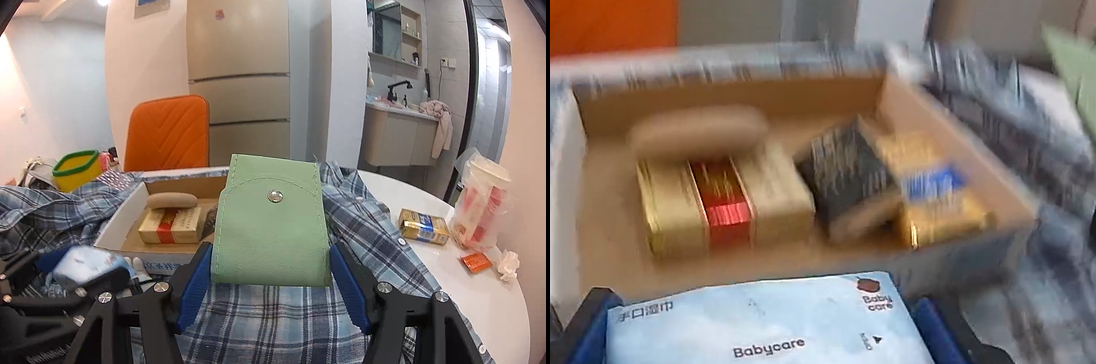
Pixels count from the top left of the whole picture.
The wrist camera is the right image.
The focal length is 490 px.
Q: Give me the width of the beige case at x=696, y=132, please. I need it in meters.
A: It's about 0.029 m across.
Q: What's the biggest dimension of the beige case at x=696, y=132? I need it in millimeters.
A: Somewhere around 81 mm.
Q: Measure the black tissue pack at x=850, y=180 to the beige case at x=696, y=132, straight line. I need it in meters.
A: Somewhere around 0.090 m.
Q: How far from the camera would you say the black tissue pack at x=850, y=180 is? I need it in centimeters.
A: The black tissue pack at x=850, y=180 sits about 27.0 cm away.
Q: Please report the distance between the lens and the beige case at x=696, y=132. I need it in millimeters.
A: 264 mm.
